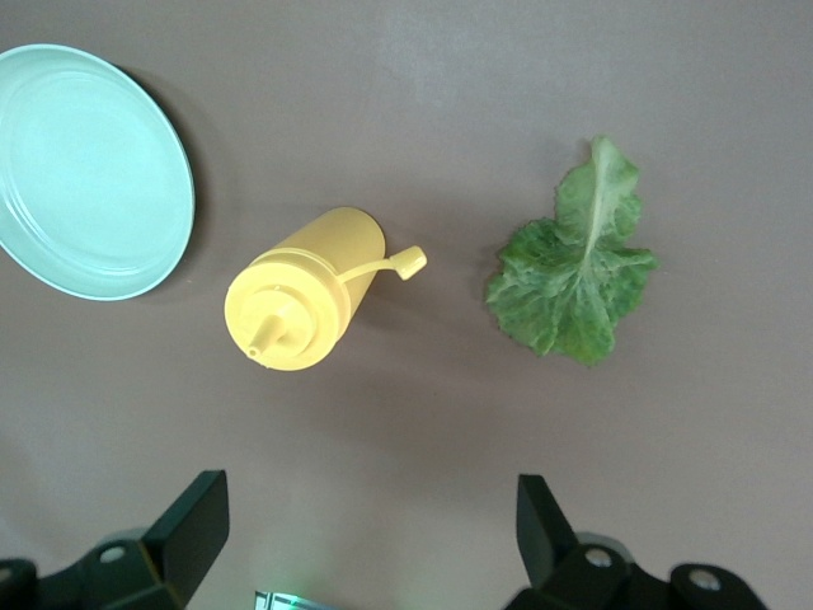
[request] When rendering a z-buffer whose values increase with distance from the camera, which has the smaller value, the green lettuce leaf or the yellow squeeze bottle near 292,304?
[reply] the yellow squeeze bottle
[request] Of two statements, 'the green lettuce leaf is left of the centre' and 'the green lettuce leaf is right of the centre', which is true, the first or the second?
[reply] the second
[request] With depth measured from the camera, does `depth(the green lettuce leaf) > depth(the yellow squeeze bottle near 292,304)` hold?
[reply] yes
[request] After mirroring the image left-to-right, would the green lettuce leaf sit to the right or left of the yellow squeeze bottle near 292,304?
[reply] left
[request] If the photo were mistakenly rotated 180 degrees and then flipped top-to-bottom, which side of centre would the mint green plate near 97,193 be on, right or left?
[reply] right
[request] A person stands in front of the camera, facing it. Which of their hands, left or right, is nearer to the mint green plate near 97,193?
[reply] right
